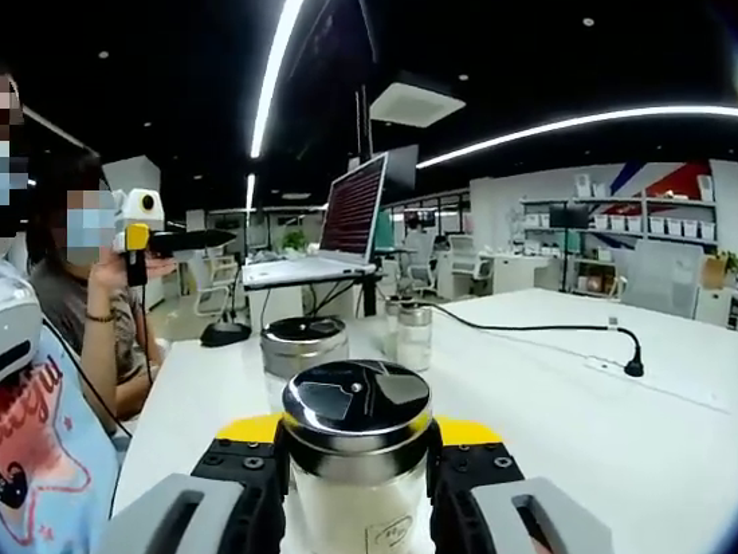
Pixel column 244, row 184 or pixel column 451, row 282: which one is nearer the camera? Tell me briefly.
Pixel column 451, row 282 is nearer.
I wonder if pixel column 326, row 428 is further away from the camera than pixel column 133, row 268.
nope
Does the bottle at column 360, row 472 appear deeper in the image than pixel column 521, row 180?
nope
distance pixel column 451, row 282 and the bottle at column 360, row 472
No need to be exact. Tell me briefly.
Estimated: 4.01 m.
